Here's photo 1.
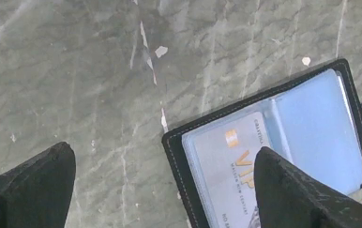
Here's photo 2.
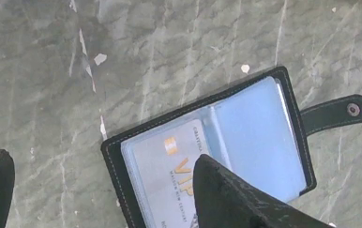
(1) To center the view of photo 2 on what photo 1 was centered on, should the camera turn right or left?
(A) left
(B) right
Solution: (A) left
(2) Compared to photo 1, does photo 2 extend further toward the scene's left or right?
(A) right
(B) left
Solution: (A) right
